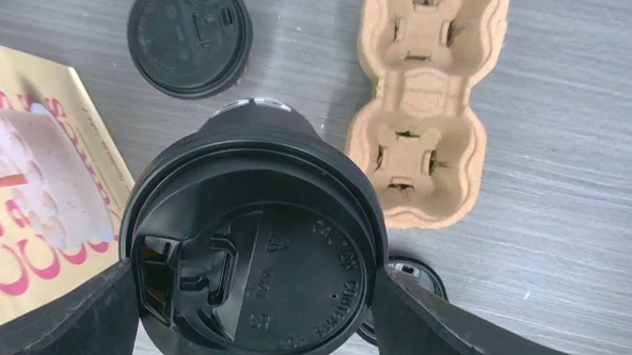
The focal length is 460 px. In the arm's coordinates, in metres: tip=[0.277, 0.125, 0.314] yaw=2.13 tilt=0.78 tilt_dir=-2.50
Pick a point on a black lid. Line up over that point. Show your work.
Black lid: pixel (190, 25)
Going straight down, the gripper lands at: (256, 268)
Error right in the image ~ -0.063 m
Error up in the image ~ 0.131 m
Image right, in the arm's axes = (cos(yaw), sin(yaw)) = (cos(2.13), sin(2.13)) = (-0.531, 0.848)
Image up, in the arm's axes = (-sin(yaw), cos(yaw)) = (-0.848, -0.531)
Move = error right * image right + error up * image up = -0.063 * (-0.531, 0.848) + 0.131 * (-0.848, -0.531) = (-0.078, -0.123) m
New position = tip + move = (0.277, 0.125) + (-0.078, -0.123) = (0.199, 0.002) m
Length of the move = sqrt((-0.078)**2 + (-0.123)**2) = 0.146 m
Already lined up (within 0.02 m)? 0.146 >= 0.02, so no
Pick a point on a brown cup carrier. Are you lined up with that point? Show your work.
Brown cup carrier: pixel (432, 28)
Going straight down, the gripper lands at: (256, 268)
Error right in the image ~ 0.123 m
Error up in the image ~ 0.147 m
Image right, in the arm's axes = (cos(yaw), sin(yaw)) = (cos(2.13), sin(2.13)) = (-0.531, 0.848)
Image up, in the arm's axes = (-sin(yaw), cos(yaw)) = (-0.848, -0.531)
Move = error right * image right + error up * image up = 0.123 * (-0.531, 0.848) + 0.147 * (-0.848, -0.531) = (-0.190, 0.026) m
New position = tip + move = (0.277, 0.125) + (-0.190, 0.026) = (0.087, 0.151) m
Length of the move = sqrt((-0.190)**2 + 0.026**2) = 0.192 m
Lined up (within 0.02 m)? 0.192 >= 0.02, so no
